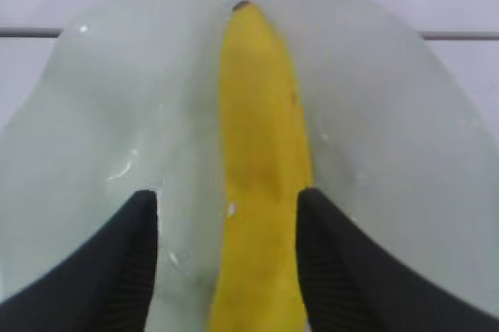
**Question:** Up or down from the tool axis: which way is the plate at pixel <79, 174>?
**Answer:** Down.

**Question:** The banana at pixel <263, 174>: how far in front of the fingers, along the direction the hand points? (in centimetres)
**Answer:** ~6.2 cm.

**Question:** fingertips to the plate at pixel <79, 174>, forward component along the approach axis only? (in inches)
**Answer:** ~3.6 in.

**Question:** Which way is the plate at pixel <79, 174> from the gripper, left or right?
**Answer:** Left.

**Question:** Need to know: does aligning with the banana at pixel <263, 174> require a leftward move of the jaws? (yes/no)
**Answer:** No.

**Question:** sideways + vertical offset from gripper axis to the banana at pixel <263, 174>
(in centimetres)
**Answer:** Right: 1.6 cm, down: 2.1 cm.

